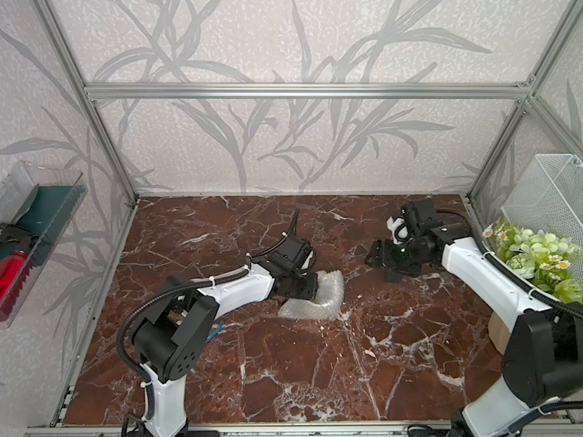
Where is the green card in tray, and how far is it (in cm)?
(55, 209), 69.6 cm
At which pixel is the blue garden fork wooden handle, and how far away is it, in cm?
(219, 324), 92.3 cm
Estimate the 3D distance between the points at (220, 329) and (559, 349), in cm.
70.0
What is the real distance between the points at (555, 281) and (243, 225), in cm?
81.0
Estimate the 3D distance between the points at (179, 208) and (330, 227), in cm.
50.5
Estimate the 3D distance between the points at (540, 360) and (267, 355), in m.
0.586
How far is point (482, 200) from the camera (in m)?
1.240
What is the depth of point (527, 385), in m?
0.469
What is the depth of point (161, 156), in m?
1.152
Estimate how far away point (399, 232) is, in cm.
81.2
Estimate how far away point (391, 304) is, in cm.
97.6
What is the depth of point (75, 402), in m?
0.817
